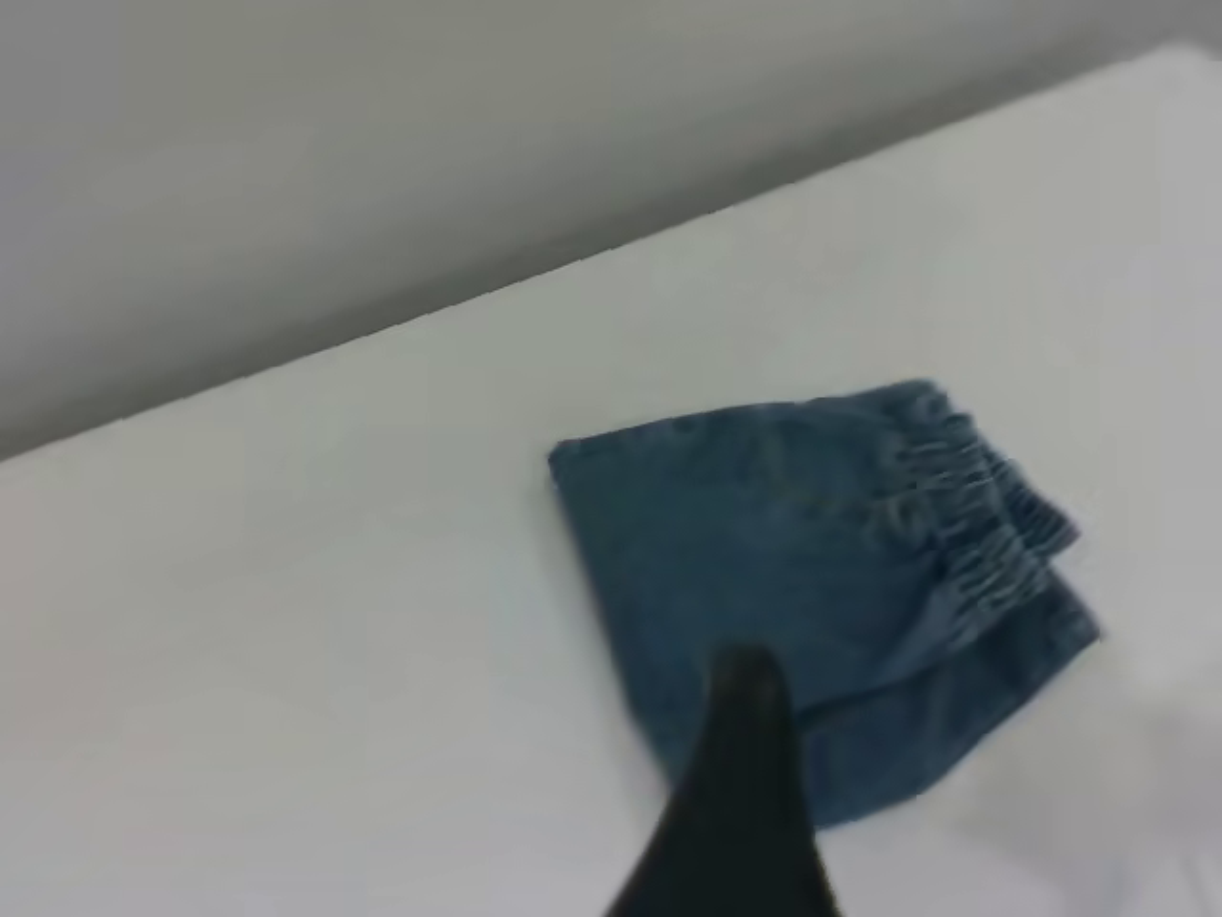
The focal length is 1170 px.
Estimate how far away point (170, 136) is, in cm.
65.7
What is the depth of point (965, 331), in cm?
78.7
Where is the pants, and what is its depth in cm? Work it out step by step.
Position in the image: (800, 554)
Edges: (611, 652), (1055, 557)
Size in the image = sqrt((1055 - 611)**2 + (652 - 557)**2) = 454 px
Physical size ~ 25.2 cm
Distance from the camera = focal length * physical size / size in the image = 1170 * 25.2 / 454 = 64.9 cm
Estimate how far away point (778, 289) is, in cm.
80.0
